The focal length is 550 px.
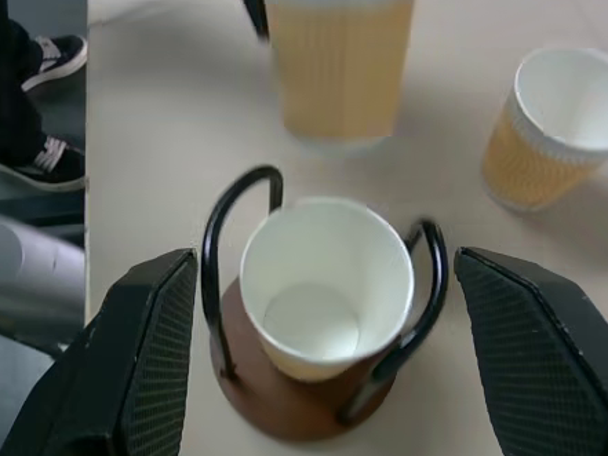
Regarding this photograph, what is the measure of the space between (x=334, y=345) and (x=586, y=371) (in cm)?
24.4

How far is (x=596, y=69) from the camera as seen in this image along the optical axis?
316mm

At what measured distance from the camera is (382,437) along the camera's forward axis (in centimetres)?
28.8

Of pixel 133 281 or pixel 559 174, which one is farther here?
pixel 559 174

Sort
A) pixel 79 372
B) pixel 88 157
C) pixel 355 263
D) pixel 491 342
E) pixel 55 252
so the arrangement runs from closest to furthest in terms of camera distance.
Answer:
pixel 79 372
pixel 491 342
pixel 355 263
pixel 88 157
pixel 55 252

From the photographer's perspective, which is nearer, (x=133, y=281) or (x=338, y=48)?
(x=133, y=281)

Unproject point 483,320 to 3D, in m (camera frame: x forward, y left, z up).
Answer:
(0.096, -0.031, -0.016)

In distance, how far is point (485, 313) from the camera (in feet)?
0.31

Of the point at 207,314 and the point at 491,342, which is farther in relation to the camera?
the point at 207,314

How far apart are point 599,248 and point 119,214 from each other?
303mm

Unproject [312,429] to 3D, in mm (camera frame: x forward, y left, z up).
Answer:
(283, -4, -103)

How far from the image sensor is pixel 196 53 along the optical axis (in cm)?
39.8

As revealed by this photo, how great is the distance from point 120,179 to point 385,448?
0.22m

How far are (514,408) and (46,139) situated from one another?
1.23m

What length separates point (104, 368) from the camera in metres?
0.07

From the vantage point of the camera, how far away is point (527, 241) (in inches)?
13.86

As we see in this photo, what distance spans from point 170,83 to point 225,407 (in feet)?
0.74

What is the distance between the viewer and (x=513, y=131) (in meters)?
0.31

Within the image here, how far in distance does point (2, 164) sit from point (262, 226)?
106.5 centimetres

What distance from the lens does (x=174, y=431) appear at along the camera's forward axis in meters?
0.08

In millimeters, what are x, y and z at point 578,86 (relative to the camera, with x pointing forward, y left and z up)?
(322, -160, 83)

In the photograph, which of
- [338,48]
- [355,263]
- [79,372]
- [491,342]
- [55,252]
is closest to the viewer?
[79,372]

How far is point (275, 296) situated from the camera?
31.0 cm
